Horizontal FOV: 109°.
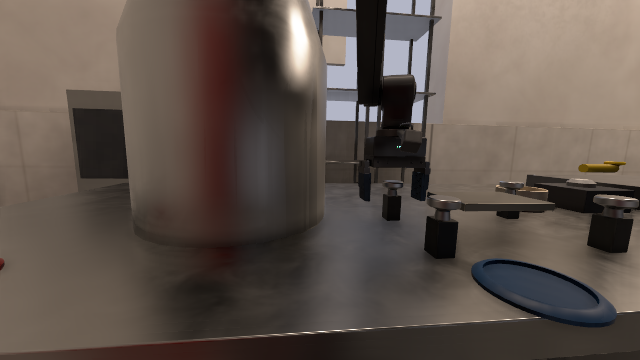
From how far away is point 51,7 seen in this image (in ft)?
4.078

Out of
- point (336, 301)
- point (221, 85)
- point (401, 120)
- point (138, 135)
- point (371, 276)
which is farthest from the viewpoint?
point (401, 120)

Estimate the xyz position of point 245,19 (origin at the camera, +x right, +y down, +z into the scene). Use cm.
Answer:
(-9.5, -20.4, 29.3)

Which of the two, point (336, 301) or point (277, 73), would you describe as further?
point (277, 73)

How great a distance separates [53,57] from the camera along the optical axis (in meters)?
1.274

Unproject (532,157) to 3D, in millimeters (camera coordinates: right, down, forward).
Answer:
(1478, -156, 1598)

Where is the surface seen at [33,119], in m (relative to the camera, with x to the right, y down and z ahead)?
(-1.570, -0.332, 1.260)

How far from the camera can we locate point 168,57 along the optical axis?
0.285 metres

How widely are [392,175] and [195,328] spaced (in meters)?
1.460

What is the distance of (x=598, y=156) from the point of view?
5.415ft

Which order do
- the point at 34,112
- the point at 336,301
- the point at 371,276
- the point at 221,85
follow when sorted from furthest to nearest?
the point at 34,112, the point at 221,85, the point at 371,276, the point at 336,301

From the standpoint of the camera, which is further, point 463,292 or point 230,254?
point 230,254

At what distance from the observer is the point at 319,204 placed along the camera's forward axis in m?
0.432

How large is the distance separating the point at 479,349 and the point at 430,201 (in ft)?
0.506

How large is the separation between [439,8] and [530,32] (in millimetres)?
614

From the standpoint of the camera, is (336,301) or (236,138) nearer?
(336,301)

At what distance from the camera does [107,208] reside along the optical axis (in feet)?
1.667

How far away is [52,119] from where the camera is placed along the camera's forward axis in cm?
126.9

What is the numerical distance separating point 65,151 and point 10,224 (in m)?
1.297

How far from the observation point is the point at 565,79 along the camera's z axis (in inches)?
63.02

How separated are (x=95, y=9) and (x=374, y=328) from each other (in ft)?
6.498

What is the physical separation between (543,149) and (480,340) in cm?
203.2

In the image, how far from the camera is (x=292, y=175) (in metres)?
0.356
